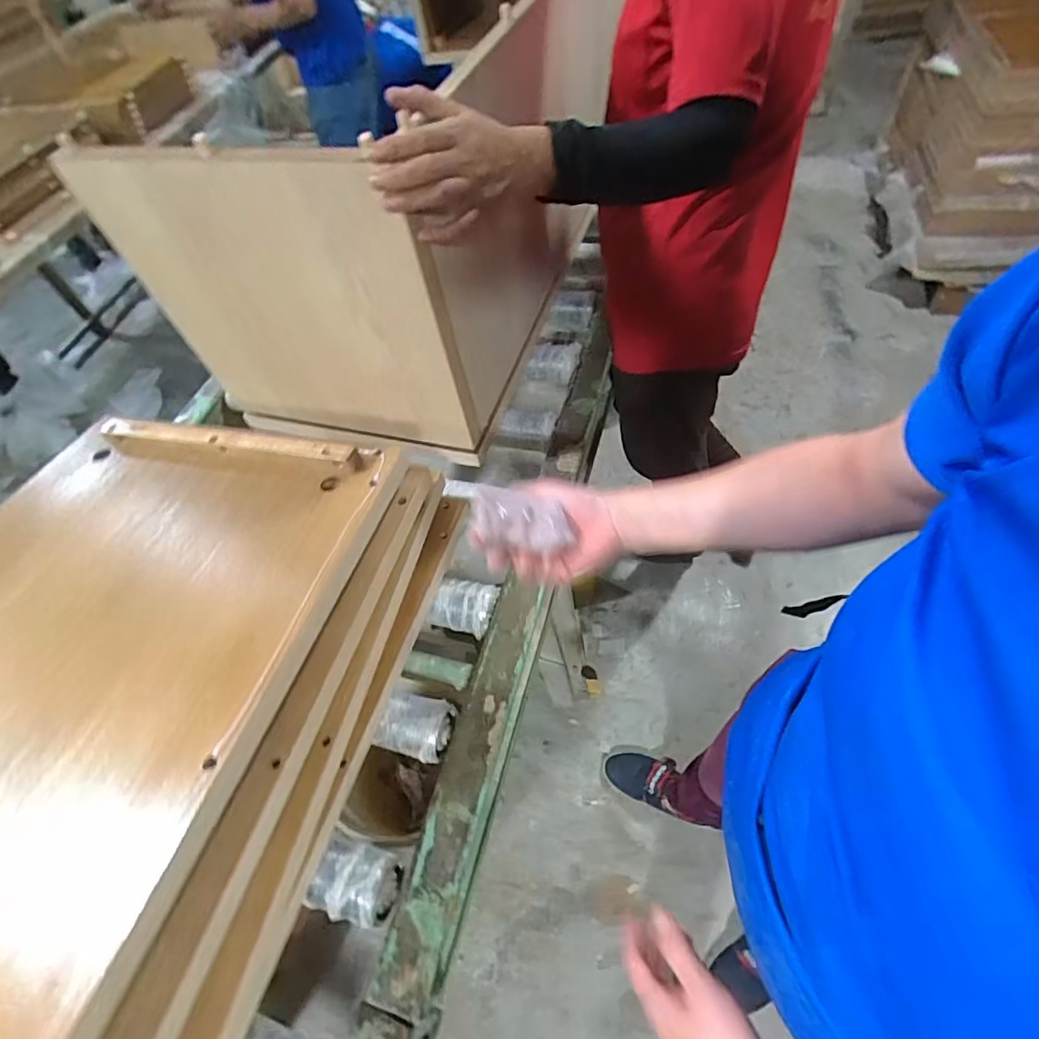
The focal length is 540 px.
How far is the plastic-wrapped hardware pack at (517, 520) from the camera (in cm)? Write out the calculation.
Opposite edges: (471, 520), (576, 532)
Physical size ≈ 9.3 cm
Apparent size = √((576 − 471)² + (532 − 520)²) = 106 px
Distance = focal length × physical size ÷ apparent size = 540 × 9.3 ÷ 106 = 47.4 cm
